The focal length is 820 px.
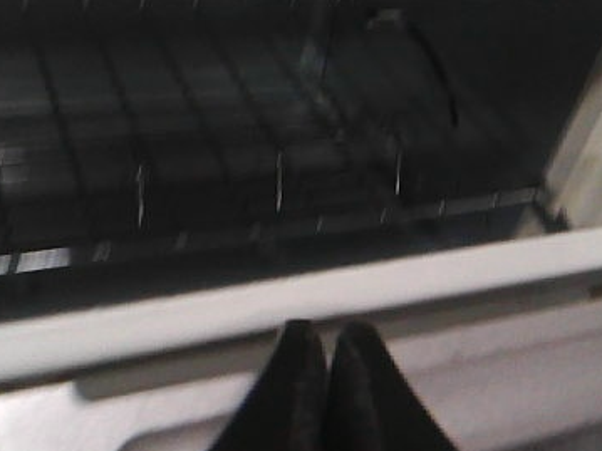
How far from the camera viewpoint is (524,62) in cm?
31.3

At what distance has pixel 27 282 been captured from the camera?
29.4 cm

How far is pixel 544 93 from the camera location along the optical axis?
0.306 meters

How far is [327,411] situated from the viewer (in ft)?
0.312

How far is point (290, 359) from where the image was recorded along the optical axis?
0.100 m

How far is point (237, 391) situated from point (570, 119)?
0.189 m

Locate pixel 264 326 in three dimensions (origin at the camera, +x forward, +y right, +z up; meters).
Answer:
(0.166, -0.007, -0.020)

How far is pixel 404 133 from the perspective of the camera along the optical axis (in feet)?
1.271

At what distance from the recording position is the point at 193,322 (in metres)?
0.162

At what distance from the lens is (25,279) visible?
295 millimetres

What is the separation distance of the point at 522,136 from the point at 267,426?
260mm

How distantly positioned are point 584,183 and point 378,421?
235 mm

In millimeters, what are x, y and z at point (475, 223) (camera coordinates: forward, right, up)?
(353, 75, 1)

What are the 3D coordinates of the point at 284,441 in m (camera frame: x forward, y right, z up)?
(0.083, -0.002, -0.021)

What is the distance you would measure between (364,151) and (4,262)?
0.177 metres

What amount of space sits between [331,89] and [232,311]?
29.0cm

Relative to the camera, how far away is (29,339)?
153mm
